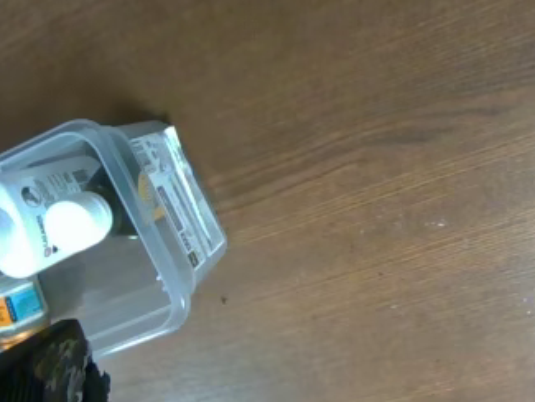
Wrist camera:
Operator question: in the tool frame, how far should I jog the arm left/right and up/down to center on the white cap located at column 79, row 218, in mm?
left: 143 millimetres, down: 79 millimetres
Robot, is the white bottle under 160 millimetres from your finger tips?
no
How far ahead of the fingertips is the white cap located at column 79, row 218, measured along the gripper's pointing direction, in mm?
172 millimetres
